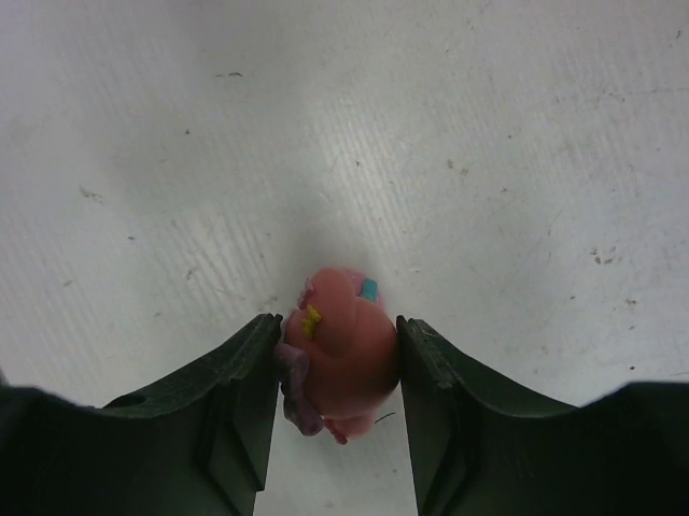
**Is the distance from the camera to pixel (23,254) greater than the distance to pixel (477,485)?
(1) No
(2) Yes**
(2)

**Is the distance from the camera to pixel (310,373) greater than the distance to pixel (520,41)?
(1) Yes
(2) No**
(2)

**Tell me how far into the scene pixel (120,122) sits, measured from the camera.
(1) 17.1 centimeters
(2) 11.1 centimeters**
(1)

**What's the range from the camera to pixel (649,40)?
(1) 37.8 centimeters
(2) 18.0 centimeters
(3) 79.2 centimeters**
(2)

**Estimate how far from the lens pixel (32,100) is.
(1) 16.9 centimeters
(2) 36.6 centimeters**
(1)

